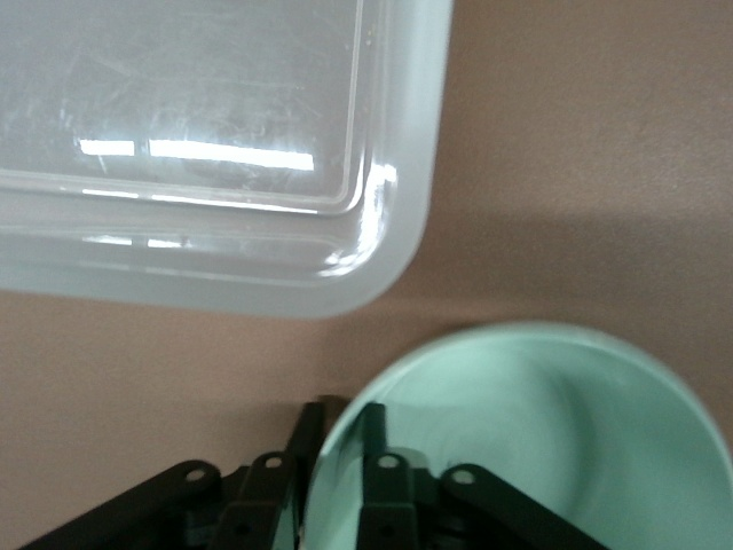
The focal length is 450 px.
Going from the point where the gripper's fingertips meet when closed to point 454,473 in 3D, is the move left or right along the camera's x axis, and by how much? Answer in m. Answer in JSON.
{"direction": "right", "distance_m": 0.032}

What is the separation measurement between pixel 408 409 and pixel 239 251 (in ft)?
0.26

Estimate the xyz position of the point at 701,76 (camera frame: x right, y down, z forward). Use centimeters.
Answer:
(10.9, -6.7, 14.4)

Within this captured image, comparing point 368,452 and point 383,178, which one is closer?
point 368,452

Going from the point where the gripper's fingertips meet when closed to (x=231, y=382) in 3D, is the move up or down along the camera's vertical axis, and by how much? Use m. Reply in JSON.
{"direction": "up", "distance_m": 0.025}

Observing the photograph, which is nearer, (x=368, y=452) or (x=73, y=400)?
(x=368, y=452)

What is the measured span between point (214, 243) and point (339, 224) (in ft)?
0.14

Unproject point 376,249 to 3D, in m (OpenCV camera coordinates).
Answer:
(0.002, -0.011, 0.153)

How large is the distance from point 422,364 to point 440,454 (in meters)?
0.03

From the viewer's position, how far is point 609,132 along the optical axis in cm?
14.7

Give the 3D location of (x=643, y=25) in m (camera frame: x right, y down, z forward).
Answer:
(0.088, -0.082, 0.142)

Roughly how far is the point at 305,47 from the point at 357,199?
0.05m

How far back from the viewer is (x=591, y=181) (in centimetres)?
15.0

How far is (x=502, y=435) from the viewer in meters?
0.15

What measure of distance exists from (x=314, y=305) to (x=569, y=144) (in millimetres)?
103

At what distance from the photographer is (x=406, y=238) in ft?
0.50

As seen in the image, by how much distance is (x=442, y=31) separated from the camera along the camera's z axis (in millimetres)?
142

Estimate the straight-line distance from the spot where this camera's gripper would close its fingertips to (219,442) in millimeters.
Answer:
46

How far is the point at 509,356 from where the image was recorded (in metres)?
0.15

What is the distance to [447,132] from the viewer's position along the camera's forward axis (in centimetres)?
14.8

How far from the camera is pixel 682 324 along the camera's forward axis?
15.7cm

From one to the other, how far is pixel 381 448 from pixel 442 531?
0.091ft

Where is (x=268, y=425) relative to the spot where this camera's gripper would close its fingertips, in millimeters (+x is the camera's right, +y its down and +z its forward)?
(-27, -8, 0)

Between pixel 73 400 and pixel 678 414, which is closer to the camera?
pixel 678 414

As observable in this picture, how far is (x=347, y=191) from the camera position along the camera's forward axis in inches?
5.92
